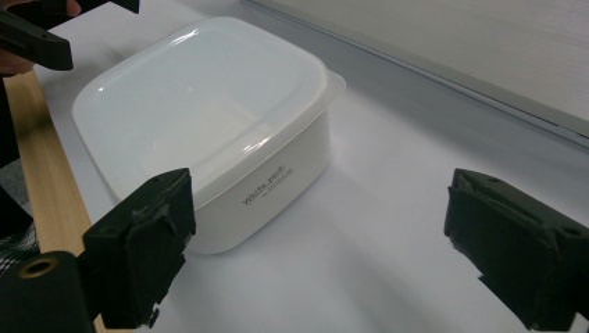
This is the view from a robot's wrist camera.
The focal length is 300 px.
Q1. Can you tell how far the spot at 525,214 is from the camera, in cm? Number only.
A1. 7

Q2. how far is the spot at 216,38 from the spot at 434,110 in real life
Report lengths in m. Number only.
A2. 0.15

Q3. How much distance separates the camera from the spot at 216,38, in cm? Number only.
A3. 18

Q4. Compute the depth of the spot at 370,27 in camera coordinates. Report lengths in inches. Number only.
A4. 10

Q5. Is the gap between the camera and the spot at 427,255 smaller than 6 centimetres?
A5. No

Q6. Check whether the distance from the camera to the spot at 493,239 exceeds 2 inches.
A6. Yes

